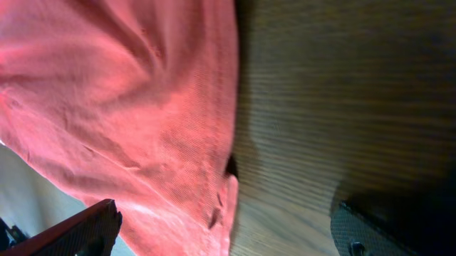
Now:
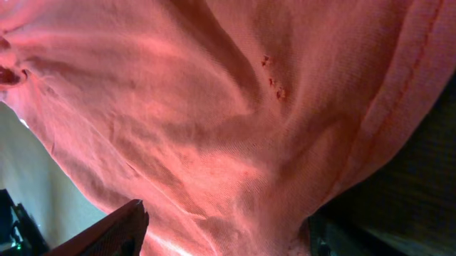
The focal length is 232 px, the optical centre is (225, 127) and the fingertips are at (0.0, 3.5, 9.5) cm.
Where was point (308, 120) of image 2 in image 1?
[176, 67]
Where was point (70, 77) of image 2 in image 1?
[26, 85]
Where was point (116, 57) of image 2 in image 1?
[58, 58]
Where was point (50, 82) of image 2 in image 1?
[11, 94]
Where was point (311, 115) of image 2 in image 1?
[176, 63]
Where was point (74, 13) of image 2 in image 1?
[14, 27]
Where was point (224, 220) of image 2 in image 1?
[152, 162]
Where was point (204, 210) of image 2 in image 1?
[137, 162]
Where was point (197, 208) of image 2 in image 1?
[132, 162]
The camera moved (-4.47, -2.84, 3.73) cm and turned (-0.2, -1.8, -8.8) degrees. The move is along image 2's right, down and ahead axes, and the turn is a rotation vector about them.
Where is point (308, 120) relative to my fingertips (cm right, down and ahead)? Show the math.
In image 1: (176, 67)
Lens distortion: small
Corrected for the turn = (176, 67) rotated by (0.2, 1.8, 8.8) degrees = (193, 60)
Shift in x = 193 - 308 = -115 px
Pixels from centre = 193 - 225 = -32 px
Depth = (focal length * move right - pixels from centre * move ahead) / shift = (232 * (-4.47) - (-32) * 3.73) / (-115) = (-1037.04 - (-119.36)) / (-115) = -917.68 / (-115) = 8.0 cm
Right of the camera = (x - centre x) * depth / focal length = (308 - 225) * 8.0 / 232 = 2.9 cm
Down from the camera = (y - centre y) * depth / focal length = (120 - 127) * 8.0 / 232 = -0.2 cm
From the fingertips = (right, down, depth) - fingertips = (2.9, -0.2, 8.0) - (0.0, 3.5, 9.5) = (2.9, -3.7, -1.5) cm
Between the fingers? no
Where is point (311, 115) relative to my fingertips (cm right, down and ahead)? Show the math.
In image 1: (176, 63)
Lens distortion: small
Corrected for the turn = (176, 63) rotated by (0.2, 1.8, 8.8) degrees = (194, 56)
Shift in x = 194 - 311 = -117 px
Pixels from centre = 194 - 225 = -31 px
Depth = (focal length * move right - pixels from centre * move ahead) / shift = (232 * (-4.47) - (-31) * 3.73) / (-117) = (-1037.04 - (-115.63)) / (-117) = -921.41 / (-117) = 7.9 cm
Right of the camera = (x - centre x) * depth / focal length = (311 - 225) * 7.9 / 232 = 2.9 cm
Down from the camera = (y - centre y) * depth / focal length = (115 - 127) * 7.9 / 232 = -0.4 cm
From the fingertips = (right, down, depth) - fingertips = (2.9, -0.4, 7.9) - (0.0, 3.5, 9.5) = (2.9, -3.9, -1.6) cm
Between the fingers? no
